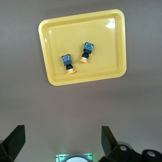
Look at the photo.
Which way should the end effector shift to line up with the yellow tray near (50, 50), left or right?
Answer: It's left for the yellow tray near (50, 50).
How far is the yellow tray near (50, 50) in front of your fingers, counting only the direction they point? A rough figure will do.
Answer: It's 40 cm.
